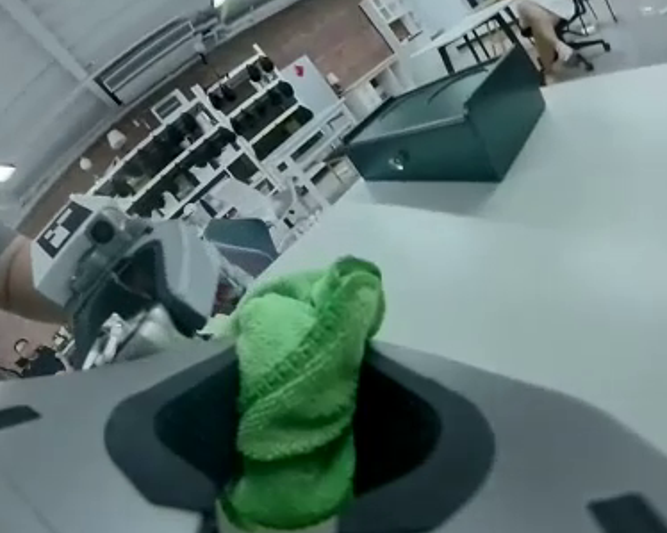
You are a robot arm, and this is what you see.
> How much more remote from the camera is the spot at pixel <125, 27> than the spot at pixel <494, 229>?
~1.38 m
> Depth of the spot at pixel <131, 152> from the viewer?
~2.42 m
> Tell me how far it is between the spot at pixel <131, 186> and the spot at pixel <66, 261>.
~3.33 m
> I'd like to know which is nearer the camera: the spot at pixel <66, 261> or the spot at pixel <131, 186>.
The spot at pixel <66, 261>
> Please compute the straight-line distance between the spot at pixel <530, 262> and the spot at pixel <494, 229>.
~0.05 m
